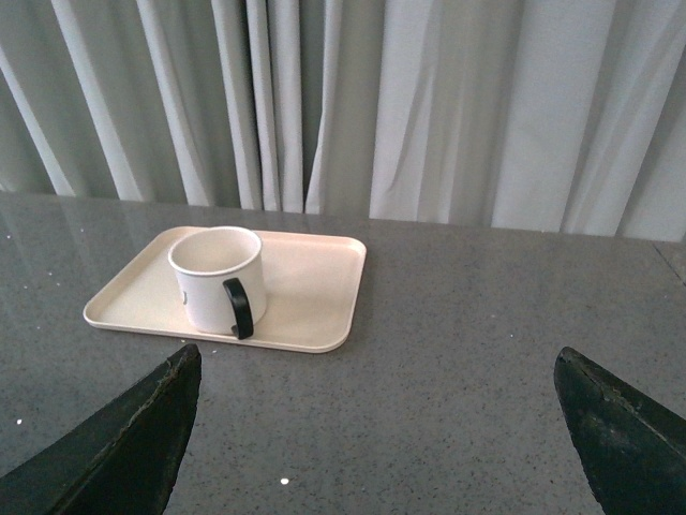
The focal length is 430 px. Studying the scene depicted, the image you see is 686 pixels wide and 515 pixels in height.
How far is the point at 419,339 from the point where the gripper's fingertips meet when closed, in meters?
0.36

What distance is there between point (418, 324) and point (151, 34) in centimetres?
52.9

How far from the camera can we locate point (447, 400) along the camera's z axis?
384 mm

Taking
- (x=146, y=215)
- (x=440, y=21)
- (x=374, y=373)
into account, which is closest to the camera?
(x=374, y=373)

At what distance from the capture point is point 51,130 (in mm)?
719

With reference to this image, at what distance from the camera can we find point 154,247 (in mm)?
608

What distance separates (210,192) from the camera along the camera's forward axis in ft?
2.42

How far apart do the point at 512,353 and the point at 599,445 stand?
14.75 inches

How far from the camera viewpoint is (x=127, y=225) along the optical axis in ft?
2.24

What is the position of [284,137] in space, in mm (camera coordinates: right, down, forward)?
(-87, -186, 634)

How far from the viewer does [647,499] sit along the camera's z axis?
73 mm

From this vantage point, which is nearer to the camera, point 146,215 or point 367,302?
point 367,302

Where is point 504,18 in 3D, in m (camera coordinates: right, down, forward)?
(0.195, -0.295, 0.512)

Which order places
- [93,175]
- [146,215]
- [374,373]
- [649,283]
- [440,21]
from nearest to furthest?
[374,373] → [440,21] → [649,283] → [146,215] → [93,175]

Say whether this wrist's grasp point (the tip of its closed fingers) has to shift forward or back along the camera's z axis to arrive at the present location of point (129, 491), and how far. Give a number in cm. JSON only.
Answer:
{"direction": "back", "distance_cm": 2.8}

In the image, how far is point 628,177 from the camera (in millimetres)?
561

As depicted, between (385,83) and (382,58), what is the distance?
1.18 inches

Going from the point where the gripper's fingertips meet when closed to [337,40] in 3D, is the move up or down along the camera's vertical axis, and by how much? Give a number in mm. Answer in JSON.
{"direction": "up", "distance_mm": 306}

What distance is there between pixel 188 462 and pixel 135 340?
0.17 m

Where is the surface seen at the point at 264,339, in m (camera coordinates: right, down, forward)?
(-0.084, 0.081, 0.452)

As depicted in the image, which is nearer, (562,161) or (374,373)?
(374,373)

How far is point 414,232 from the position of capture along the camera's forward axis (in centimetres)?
65.9

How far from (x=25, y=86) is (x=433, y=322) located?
0.72 m

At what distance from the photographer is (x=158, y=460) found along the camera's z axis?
0.08 meters

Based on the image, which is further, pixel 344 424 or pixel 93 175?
pixel 93 175

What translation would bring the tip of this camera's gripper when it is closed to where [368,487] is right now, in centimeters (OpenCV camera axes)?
(1.1, 14.5, 21.6)

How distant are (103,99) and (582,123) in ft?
2.25
